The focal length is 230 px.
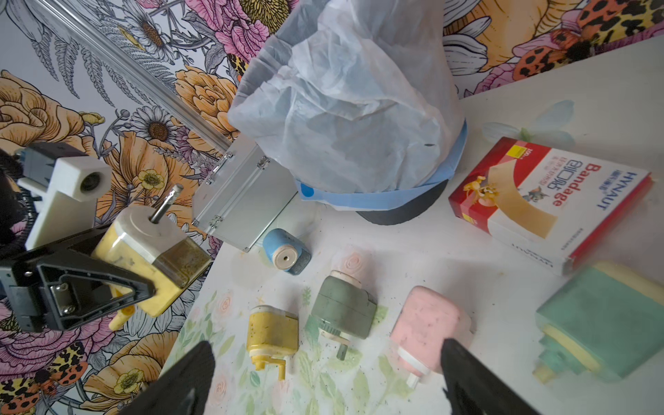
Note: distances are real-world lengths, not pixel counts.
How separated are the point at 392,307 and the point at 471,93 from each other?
1.258 ft

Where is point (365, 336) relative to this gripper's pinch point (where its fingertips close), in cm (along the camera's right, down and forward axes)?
(5.6, 10.7, 23.3)

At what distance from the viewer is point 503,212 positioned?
0.260 metres

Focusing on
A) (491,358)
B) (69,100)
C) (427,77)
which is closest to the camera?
(427,77)

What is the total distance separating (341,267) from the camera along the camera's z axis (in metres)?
0.422

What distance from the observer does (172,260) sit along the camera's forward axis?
21.1 cm

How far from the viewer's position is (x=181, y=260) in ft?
0.712

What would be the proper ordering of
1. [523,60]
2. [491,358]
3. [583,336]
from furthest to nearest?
[523,60], [491,358], [583,336]

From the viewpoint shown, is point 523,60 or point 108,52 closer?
point 523,60

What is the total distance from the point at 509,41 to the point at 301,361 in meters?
0.564

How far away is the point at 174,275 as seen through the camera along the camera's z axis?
0.680ft

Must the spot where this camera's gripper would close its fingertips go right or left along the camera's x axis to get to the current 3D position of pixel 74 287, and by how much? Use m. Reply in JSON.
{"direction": "left", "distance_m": 0.224}

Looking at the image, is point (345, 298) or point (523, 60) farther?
point (523, 60)

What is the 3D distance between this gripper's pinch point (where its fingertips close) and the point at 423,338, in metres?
0.169

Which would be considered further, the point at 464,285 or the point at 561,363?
the point at 464,285

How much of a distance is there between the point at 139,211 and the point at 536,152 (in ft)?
1.381

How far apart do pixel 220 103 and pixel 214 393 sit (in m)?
0.673

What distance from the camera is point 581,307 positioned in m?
0.170

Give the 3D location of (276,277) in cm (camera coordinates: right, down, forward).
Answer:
(-11.0, 12.6, 52.2)

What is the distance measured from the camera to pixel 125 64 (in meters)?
0.618

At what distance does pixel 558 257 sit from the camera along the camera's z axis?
21.7 centimetres

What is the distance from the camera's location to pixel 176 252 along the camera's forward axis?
8.61 inches

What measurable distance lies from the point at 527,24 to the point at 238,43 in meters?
0.498

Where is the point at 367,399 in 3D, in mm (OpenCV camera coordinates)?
(54, 221, 303)

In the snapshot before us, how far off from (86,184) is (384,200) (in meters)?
0.317

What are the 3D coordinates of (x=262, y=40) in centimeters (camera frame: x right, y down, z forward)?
(-12.7, -32.9, 46.5)

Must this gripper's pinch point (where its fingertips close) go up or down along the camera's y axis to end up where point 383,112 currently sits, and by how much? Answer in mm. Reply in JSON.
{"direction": "up", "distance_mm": 135}
